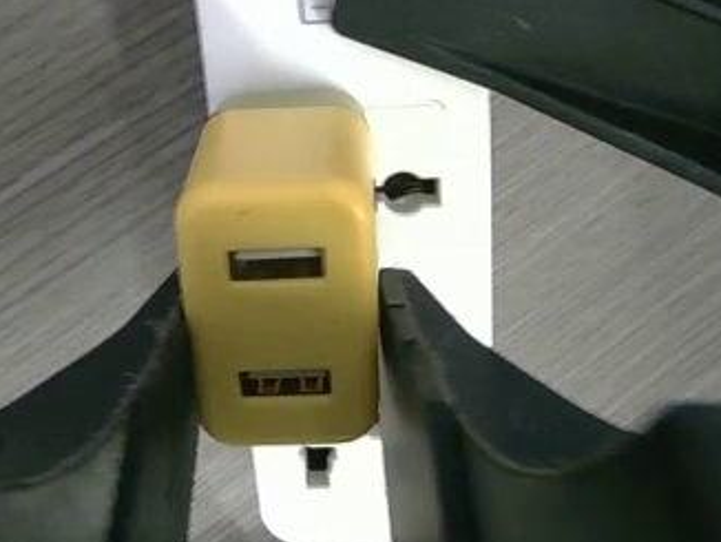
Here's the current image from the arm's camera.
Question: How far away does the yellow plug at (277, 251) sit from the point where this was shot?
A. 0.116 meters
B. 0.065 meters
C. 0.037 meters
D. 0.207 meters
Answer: A

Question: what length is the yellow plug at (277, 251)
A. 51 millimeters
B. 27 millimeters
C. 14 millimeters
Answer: A

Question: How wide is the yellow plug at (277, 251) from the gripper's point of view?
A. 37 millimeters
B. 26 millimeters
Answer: B

